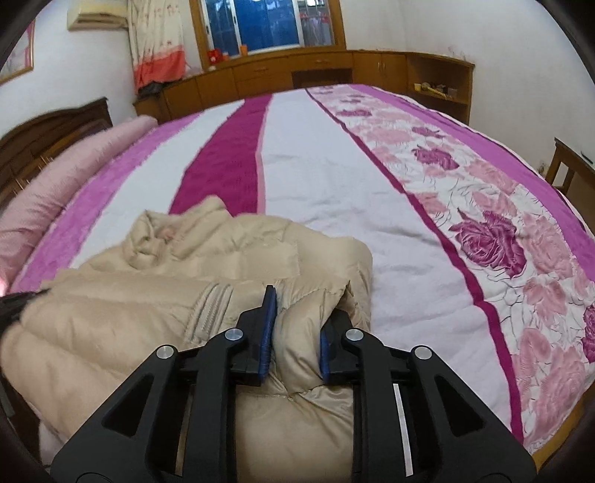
[request] What's the depth of the point at [446, 301] in this frame, in centimeters? Tell me briefly.
[reply] From where the picture was taken, the point at [446, 301] is about 16.6 cm away.
[request] What's the depth of the point at [427, 375] in this frame, in centimeters? Tell me briefly.
[reply] From where the picture was taken, the point at [427, 375] is about 5.2 cm away.
[request] What's the depth of the point at [485, 215] in this frame, in centimeters? Tell me briefly.
[reply] From where the picture was taken, the point at [485, 215] is about 22.6 cm away.
[request] What's the depth of the point at [315, 130] in this frame, in centimeters? Tell me briefly.
[reply] From where the picture was taken, the point at [315, 130] is about 51.2 cm away.
